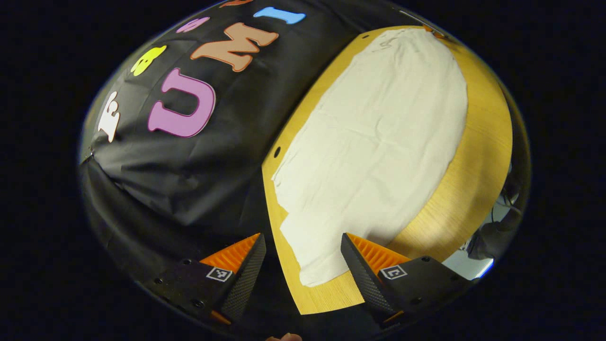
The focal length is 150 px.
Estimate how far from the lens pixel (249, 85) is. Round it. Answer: 18 in
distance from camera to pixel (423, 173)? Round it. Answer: 5 in
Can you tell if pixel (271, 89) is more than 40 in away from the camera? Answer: Nope
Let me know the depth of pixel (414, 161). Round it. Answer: 6 in
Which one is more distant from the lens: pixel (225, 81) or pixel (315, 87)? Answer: Pixel (315, 87)
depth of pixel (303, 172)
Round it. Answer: 14 in
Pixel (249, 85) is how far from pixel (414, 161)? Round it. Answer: 23 in
